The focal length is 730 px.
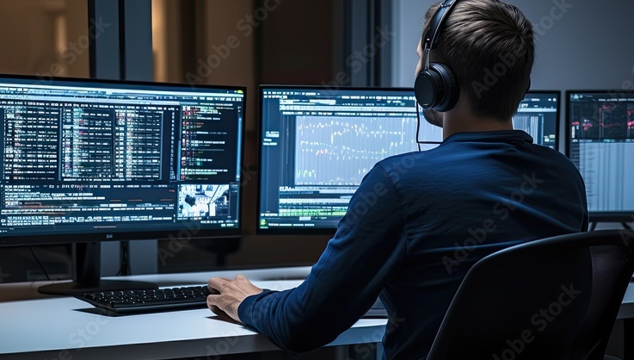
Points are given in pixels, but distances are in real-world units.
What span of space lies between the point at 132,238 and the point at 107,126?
0.29 meters

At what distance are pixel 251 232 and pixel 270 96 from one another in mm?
625

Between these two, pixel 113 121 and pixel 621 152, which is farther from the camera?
pixel 621 152

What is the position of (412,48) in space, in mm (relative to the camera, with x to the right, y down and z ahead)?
(321, -442, 2469)

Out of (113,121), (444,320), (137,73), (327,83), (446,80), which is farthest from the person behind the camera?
(327,83)

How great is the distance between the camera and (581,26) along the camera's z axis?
103 inches

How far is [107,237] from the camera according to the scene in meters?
1.76

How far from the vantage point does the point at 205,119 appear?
73.4 inches

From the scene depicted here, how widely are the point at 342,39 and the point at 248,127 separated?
0.45m

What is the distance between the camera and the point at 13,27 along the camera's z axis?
207cm

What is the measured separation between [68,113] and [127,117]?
5.6 inches

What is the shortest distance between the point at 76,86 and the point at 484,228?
1.05 m

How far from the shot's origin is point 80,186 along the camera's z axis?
1.72 meters

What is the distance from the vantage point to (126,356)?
128cm

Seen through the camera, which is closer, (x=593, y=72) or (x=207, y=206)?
(x=207, y=206)

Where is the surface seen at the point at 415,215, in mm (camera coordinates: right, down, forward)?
(148, 53, 1105)

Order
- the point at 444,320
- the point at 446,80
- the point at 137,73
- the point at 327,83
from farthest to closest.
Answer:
the point at 327,83
the point at 137,73
the point at 446,80
the point at 444,320

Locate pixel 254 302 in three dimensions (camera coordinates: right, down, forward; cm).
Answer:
(-12, 23, 138)

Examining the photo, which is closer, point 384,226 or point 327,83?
point 384,226

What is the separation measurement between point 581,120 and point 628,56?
0.58 meters

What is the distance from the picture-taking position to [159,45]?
2.32 meters

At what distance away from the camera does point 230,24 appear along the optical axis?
242 centimetres

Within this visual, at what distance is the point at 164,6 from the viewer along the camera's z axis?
7.70ft
